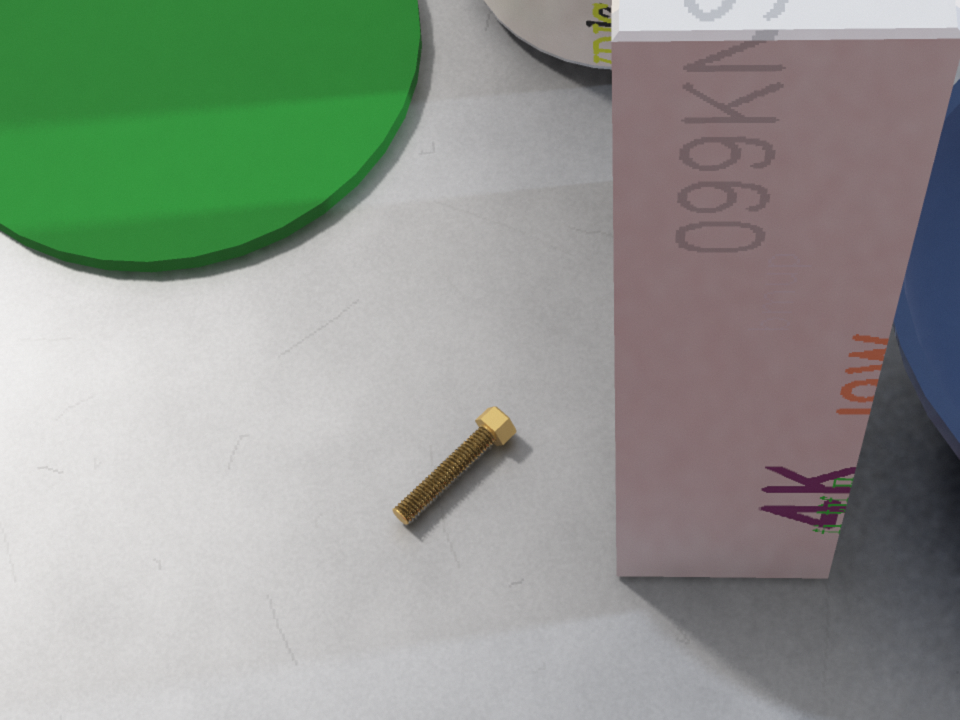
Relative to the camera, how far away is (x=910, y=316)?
317 millimetres

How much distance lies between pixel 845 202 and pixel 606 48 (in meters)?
0.16

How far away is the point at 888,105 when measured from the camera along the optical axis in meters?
0.21

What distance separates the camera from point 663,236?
0.791ft

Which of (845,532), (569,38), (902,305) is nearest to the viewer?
(902,305)

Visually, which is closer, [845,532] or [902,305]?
[902,305]

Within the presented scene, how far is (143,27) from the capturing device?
0.40 m

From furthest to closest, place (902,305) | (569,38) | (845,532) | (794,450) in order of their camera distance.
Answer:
1. (569,38)
2. (845,532)
3. (902,305)
4. (794,450)

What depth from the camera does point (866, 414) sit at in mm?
283

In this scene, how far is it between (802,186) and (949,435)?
9.4 centimetres

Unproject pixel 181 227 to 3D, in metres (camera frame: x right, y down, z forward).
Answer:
(-0.058, -0.026, 0.379)

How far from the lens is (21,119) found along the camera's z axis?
0.39 metres

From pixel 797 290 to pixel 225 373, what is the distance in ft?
0.48

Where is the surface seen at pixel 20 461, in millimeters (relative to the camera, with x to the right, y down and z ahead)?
(-85, 19, 362)

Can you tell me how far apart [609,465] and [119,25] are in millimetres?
139

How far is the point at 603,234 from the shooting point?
37.7 cm

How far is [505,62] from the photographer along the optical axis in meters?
0.40

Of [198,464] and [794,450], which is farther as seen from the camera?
[198,464]

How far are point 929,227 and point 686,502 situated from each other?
7.0 centimetres

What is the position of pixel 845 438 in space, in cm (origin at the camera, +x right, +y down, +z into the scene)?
(5.4, 1.2, 29.0)

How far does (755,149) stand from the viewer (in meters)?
0.22
